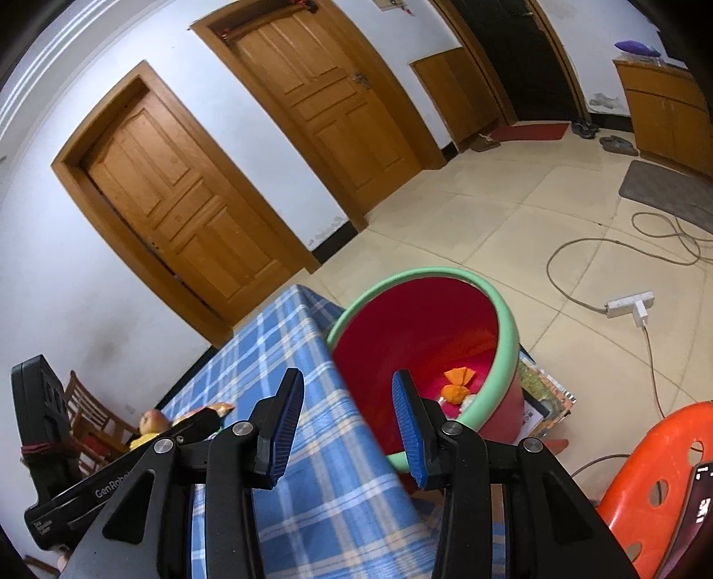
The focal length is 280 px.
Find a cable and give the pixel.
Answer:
(624, 245)

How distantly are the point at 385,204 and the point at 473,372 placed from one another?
71.20 inches

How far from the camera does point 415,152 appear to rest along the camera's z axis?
6.642ft

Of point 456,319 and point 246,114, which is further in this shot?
point 246,114

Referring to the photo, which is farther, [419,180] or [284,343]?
[419,180]

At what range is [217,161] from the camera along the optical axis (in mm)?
1384

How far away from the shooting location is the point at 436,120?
5.833ft

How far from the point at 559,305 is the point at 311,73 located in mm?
2115

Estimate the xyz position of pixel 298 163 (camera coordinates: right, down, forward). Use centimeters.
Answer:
(-33.2, -90.8, 158.1)

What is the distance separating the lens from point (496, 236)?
3.562 ft

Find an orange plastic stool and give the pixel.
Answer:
(660, 481)

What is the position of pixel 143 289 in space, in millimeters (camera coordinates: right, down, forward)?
(-1398, -106, 1475)

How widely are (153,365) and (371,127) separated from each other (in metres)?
2.515

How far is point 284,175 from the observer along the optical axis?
1581 millimetres

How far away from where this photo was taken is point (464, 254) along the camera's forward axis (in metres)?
1.139

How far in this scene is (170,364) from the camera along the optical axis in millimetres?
1754

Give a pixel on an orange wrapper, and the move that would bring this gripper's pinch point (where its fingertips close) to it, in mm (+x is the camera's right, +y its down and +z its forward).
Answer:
(459, 383), offset (191, 102, 317)

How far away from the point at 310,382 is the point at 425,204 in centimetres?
165.8

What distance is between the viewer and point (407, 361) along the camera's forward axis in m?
0.442

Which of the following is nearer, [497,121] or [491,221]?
[491,221]
